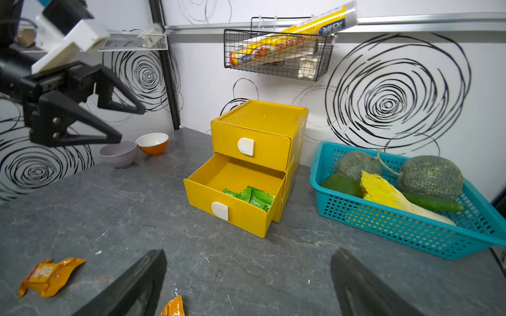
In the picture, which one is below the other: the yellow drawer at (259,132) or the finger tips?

The finger tips appear below the yellow drawer at (259,132) in the picture.

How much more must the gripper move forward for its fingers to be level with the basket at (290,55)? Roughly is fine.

42 centimetres.

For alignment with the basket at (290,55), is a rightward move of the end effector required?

Yes.

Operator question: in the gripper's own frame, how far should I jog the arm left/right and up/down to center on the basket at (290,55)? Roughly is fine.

The sideways and vertical offset from the gripper's axis to the basket at (290,55) is 10 centimetres to the right and 10 centimetres up.

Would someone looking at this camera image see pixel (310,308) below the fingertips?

Yes.

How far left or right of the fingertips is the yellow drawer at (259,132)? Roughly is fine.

2 centimetres to the right.

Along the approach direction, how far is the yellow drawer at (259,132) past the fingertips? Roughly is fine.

28 centimetres.

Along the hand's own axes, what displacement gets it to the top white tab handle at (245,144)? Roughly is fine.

1 centimetre to the left, 6 centimetres down, 29 centimetres forward.

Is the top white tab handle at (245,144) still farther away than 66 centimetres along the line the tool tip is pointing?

No.

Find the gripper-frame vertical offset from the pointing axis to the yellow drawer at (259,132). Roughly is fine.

For the arm to point straight at the yellow drawer at (259,132), its up/down shift in the gripper's own frame is 3 centimetres down.

